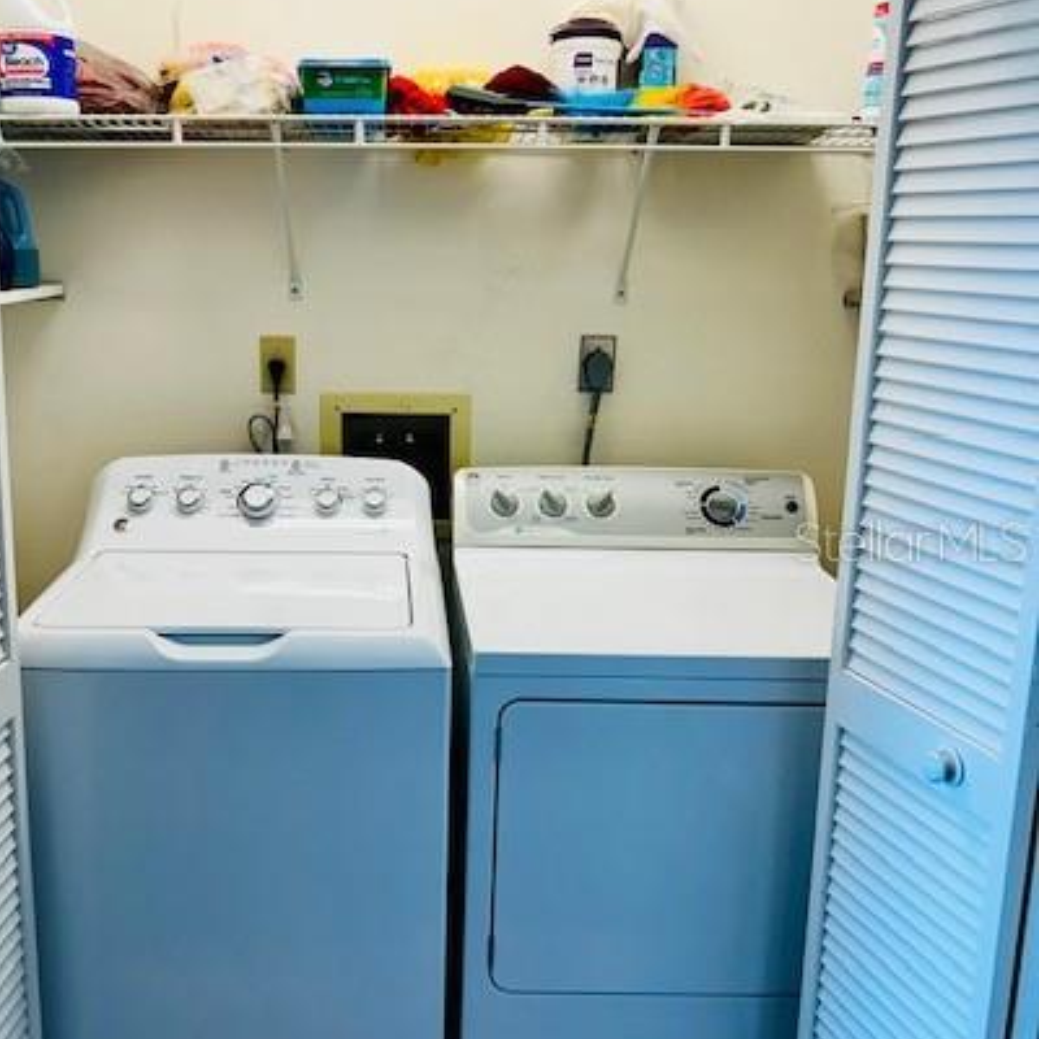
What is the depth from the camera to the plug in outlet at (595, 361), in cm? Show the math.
Opposite edges: (598, 334), (596, 395)
Real span across the line of sight ≈ 12.1 cm
Span in the image = √((598 - 596)² + (395 - 334)²) = 61 px
Focal length ≈ 1160 px
Distance from the camera = focal length · real span / span in the image = 1160 · 12.1 / 61 = 230.1 cm
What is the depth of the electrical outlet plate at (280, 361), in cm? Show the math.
Opposite edges: (286, 334), (286, 395)
Real span across the line of sight ≈ 12.2 cm
Span in the image = 395 - 334 = 61 px
Distance from the camera = focal length · real span / span in the image = 1160 · 12.2 / 61 = 232.0 cm
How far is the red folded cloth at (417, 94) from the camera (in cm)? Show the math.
Opposite edges: (387, 99), (447, 99)
Real span across the line of sight ≈ 10.3 cm
Span in the image = 447 - 387 = 60 px
Distance from the camera = focal length · real span / span in the image = 1160 · 10.3 / 60 = 199.1 cm
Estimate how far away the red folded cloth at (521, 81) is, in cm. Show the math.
Opposite edges: (488, 79), (558, 95)
Real span across the line of sight ≈ 12.3 cm
Span in the image = √((558 - 488)² + (95 - 79)²) = 72 px
Distance from the camera = focal length · real span / span in the image = 1160 · 12.3 / 72 = 198.2 cm
